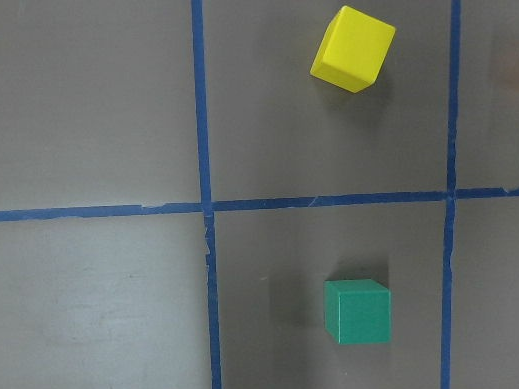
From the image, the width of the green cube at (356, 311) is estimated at 6.3 centimeters.
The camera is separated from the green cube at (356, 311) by 41.6 centimeters.
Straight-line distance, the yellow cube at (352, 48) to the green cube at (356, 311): 22.6 centimeters.
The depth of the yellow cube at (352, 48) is 38.6 centimeters.
